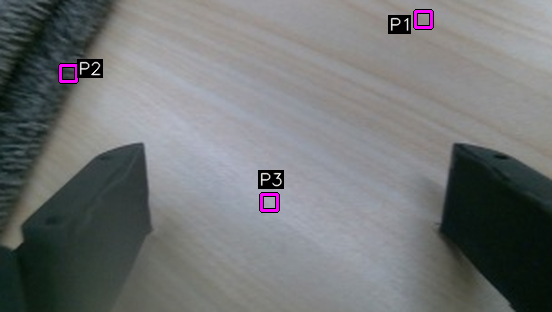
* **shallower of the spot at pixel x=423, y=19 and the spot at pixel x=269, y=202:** the spot at pixel x=269, y=202
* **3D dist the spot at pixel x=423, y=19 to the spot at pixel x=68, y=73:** 119 millimeters
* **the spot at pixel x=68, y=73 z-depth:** 124 millimeters
